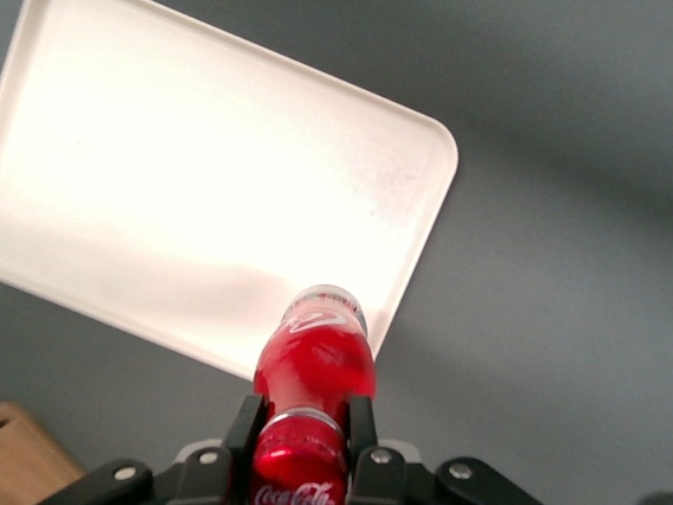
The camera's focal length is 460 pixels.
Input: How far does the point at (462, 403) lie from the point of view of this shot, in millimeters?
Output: about 417 mm
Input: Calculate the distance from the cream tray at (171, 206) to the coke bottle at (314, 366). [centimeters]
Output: about 27.5 cm
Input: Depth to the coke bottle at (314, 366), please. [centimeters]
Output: about 16.7 cm
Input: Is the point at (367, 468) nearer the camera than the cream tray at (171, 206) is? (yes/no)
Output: yes
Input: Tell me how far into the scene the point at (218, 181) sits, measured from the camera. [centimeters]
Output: about 39.2 cm
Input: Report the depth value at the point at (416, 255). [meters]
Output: about 0.403 m
